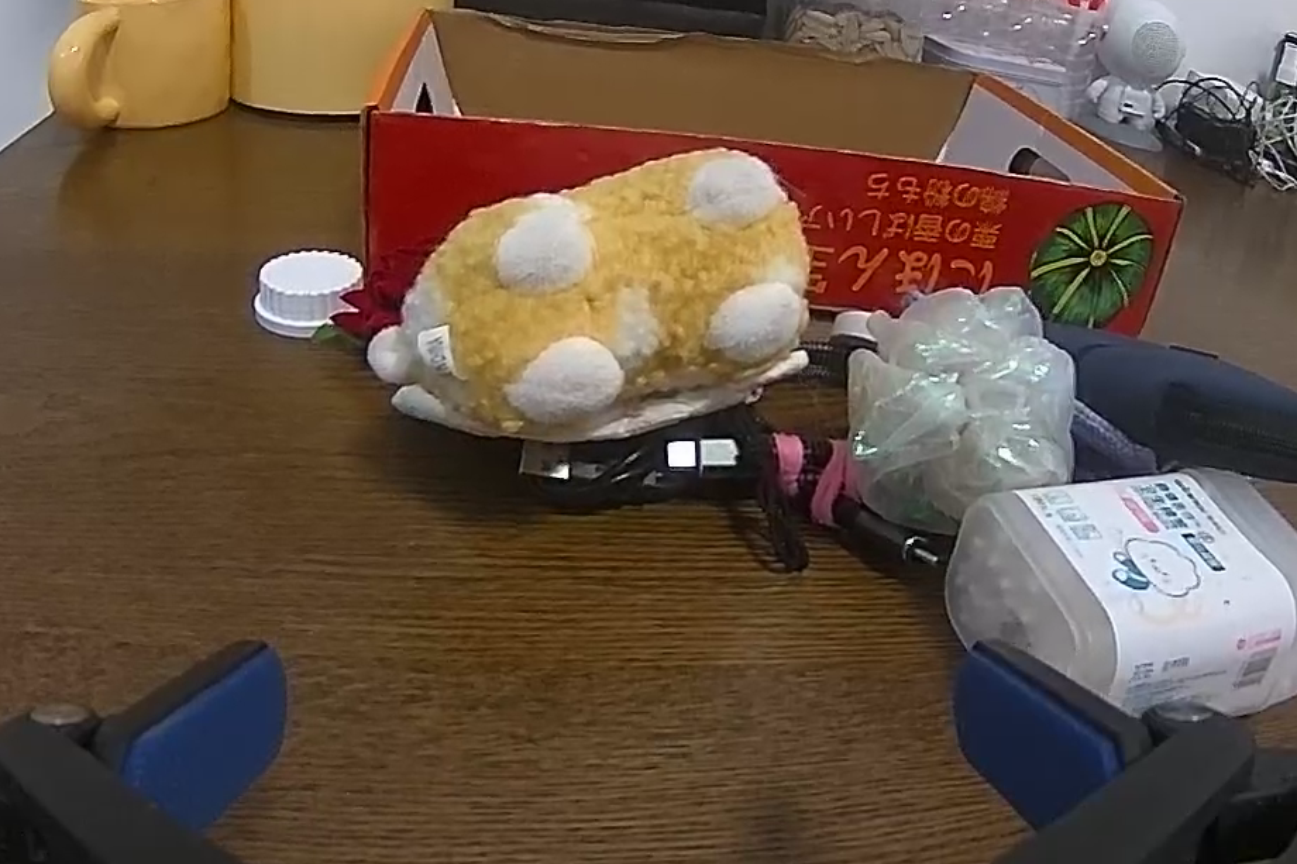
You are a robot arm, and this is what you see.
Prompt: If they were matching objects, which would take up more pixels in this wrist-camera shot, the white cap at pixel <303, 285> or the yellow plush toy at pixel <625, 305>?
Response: The yellow plush toy.

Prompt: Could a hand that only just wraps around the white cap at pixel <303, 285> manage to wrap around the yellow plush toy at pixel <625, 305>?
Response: No.

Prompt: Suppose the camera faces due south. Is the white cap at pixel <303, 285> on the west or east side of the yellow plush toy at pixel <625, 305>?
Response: East.

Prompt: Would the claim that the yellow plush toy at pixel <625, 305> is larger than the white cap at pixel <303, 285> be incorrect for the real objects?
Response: No.

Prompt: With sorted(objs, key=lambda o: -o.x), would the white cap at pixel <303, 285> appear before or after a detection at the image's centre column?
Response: After.

